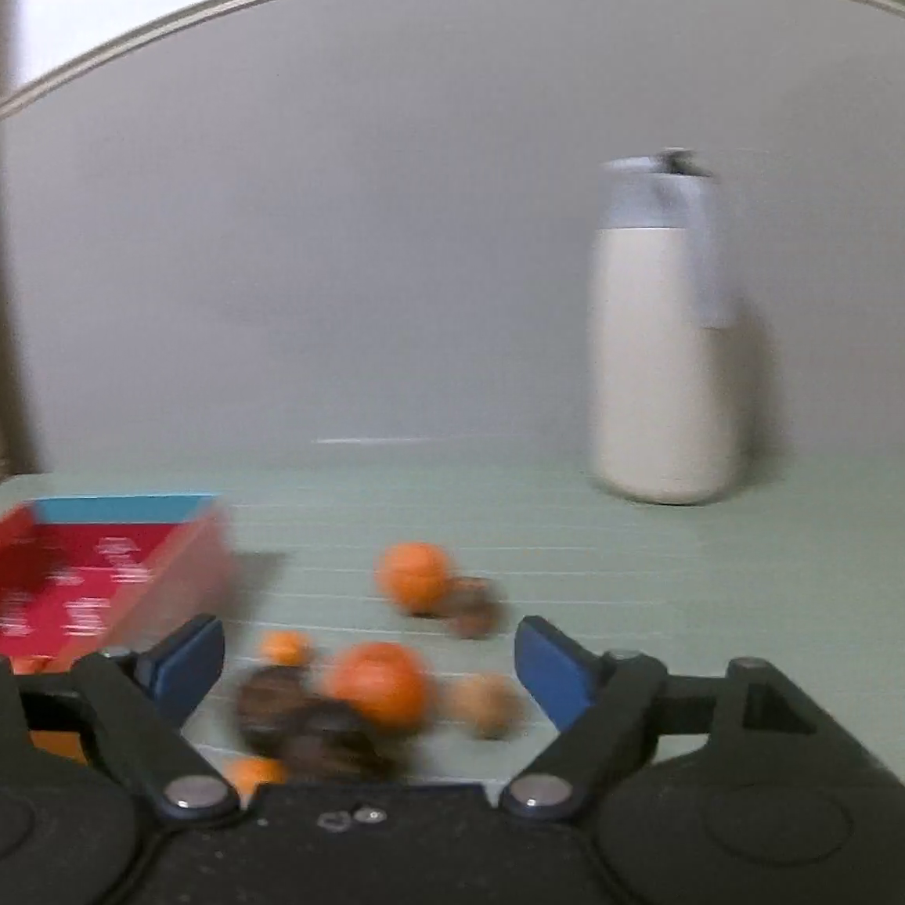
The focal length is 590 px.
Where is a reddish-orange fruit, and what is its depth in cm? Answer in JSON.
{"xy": [383, 680], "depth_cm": 22.5}
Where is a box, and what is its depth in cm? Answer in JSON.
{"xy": [65, 578], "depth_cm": 39.7}
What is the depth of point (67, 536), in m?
0.41
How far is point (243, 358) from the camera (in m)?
0.62
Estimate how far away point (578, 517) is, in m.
0.42
